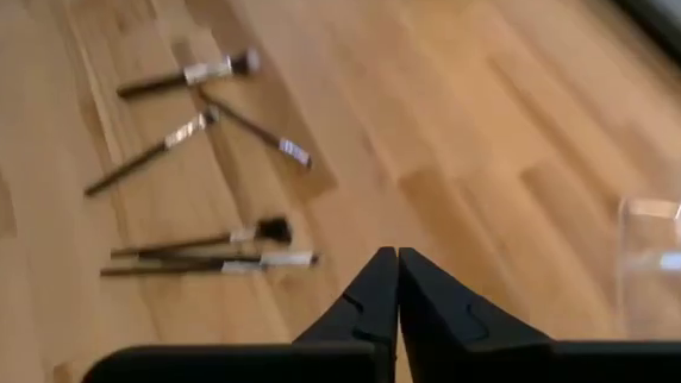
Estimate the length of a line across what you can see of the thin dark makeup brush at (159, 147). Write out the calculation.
Actual size: about 13.7 cm
Edge pixels: (87, 195), (217, 111)
Size in pixels = sqrt((217 - 87)^2 + (195 - 111)^2) = 155 px
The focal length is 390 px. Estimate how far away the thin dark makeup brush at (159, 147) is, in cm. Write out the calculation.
Distance = focal length * actual size / size in pixels = 390 * 13.7 / 155 = 34.5 cm
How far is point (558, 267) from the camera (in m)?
0.30
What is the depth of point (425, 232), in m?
0.31
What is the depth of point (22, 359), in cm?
30.0
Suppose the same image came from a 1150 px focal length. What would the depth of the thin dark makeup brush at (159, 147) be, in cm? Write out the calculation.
Distance = focal length * actual size / size in pixels = 1150 * 13.7 / 155 = 101.6 cm
